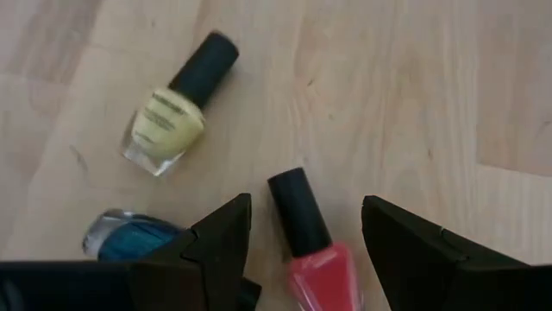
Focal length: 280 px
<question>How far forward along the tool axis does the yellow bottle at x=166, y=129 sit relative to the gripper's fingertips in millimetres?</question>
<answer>5 mm</answer>
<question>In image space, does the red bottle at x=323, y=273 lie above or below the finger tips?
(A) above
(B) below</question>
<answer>B</answer>
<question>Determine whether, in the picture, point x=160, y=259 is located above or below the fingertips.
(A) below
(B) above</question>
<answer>A</answer>
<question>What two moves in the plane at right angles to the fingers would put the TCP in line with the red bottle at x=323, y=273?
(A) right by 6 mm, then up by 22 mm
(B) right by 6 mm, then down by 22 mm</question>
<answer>B</answer>
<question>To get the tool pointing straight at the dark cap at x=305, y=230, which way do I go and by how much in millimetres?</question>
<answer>right by 0 mm, then down by 8 mm</answer>
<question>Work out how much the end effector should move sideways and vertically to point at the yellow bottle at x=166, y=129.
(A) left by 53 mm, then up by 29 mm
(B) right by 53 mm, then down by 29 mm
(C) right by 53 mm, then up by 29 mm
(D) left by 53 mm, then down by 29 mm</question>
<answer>A</answer>
